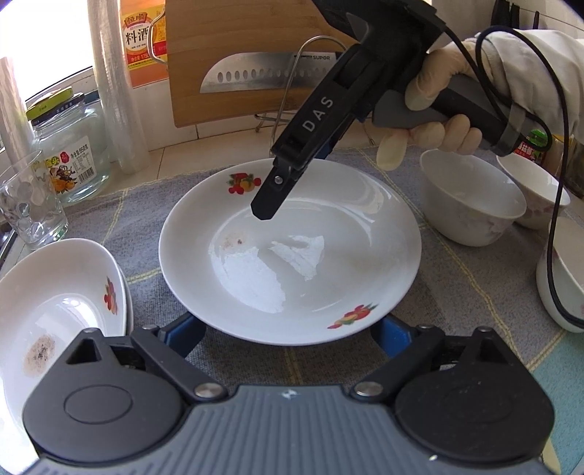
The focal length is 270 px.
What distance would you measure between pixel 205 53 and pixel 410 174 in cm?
28.5

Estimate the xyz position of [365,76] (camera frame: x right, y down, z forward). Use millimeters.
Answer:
(41, -89, 121)

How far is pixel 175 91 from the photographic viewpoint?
0.26 metres

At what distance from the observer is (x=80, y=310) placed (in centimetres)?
15.1

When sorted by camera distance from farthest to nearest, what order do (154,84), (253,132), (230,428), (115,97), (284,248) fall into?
1. (253,132)
2. (154,84)
3. (115,97)
4. (284,248)
5. (230,428)

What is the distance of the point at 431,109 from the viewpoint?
0.493ft

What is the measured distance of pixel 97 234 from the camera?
229 millimetres

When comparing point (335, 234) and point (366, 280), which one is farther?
point (335, 234)

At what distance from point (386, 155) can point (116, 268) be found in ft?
0.62

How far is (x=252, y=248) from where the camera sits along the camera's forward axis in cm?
19.0

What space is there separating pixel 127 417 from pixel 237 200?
7.31 inches

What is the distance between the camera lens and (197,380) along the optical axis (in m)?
0.06

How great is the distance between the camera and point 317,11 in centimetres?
26.3

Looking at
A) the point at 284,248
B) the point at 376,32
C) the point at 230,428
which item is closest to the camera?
the point at 230,428

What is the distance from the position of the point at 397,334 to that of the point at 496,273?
5.95 inches

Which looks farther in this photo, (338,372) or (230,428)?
(338,372)

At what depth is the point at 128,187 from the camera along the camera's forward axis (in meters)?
0.30

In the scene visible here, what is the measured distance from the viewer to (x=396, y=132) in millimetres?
168

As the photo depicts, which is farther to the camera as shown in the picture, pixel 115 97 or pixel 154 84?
pixel 154 84

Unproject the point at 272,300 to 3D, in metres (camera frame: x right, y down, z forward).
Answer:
(-0.011, 0.034, 0.163)

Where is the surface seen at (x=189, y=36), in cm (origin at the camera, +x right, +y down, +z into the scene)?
(-12.0, -25.0, 24.0)

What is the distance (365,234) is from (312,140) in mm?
82

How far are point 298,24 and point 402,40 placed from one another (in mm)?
227
